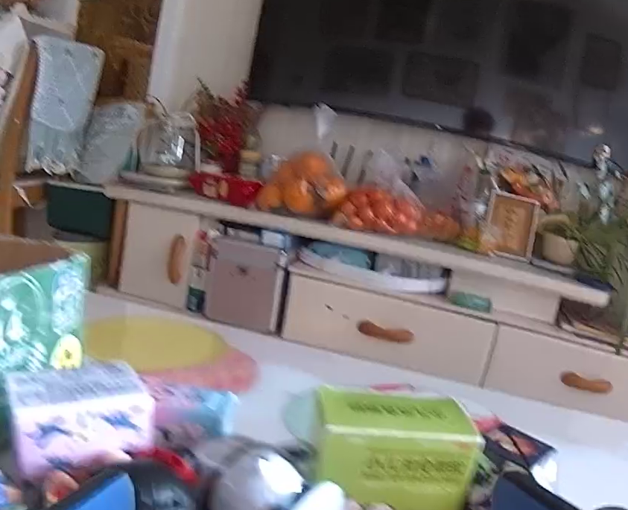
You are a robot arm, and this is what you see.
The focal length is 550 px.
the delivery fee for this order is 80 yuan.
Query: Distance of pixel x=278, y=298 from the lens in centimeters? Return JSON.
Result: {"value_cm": 140.7}
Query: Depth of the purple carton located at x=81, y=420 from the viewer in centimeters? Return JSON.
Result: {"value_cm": 22.9}
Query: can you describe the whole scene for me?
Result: this looks like a living room seen at a tilt, with small boxes and other bits crowded on a white table up front. behind it is a pale cabinet topped with bags of fruit, plants and a small frame. a large dark screen sits above the cabinet.
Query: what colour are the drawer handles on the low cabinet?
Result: the drawer handles are brown.
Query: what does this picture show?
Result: it shows a cluttered table in front of a long, low cabinet with a big dark screen above it.
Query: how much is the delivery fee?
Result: the delivery fee is 80 yuan.
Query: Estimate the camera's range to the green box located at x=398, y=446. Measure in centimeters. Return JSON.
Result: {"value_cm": 24.7}
